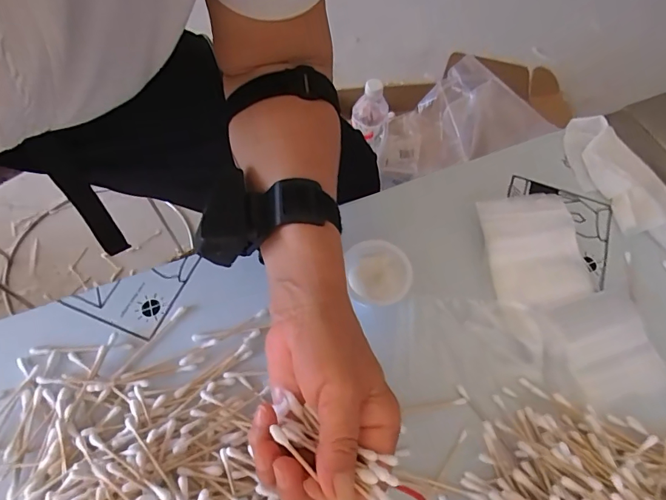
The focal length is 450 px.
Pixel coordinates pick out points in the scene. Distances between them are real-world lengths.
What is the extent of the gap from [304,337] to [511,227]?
21.1 cm

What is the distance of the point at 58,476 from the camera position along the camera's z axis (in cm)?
28.2

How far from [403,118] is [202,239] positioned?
825 mm

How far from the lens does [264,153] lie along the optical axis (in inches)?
12.81

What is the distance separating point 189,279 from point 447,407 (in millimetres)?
220

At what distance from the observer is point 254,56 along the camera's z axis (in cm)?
33.7

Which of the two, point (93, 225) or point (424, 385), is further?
point (93, 225)

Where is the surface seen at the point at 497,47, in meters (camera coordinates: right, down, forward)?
(0.461, -0.566, 1.247)

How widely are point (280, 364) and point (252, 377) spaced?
0.062m

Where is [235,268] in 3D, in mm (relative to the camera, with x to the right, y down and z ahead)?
(-79, 15, 360)

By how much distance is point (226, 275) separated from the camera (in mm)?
357

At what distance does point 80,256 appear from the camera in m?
0.851

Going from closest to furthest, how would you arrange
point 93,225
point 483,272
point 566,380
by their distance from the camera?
point 566,380, point 483,272, point 93,225

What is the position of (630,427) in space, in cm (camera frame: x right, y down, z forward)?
(20.5, 12.2, 30.8)

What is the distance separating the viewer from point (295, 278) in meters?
0.281

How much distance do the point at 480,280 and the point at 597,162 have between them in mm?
170

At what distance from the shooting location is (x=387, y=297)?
1.093 ft

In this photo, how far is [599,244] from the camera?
1.271 feet

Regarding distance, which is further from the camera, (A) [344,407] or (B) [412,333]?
(B) [412,333]

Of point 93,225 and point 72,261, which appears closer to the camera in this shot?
point 93,225

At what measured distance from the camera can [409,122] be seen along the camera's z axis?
1009 mm

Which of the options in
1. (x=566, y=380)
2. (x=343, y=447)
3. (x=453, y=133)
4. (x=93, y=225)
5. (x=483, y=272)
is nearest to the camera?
(x=343, y=447)

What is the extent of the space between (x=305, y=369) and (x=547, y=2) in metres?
1.372
